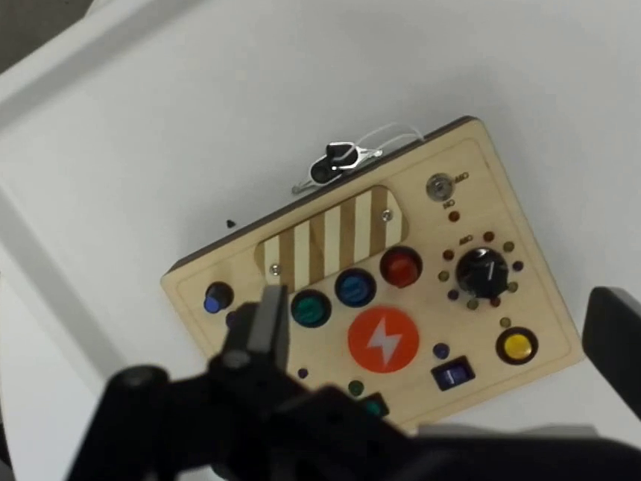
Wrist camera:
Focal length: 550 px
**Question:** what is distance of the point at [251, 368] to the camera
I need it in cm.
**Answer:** It's roughly 11.3cm from the lens.

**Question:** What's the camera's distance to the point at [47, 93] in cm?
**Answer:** It's roughly 31.1cm from the lens.

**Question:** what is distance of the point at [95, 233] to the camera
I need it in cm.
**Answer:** The depth is 34.0cm.

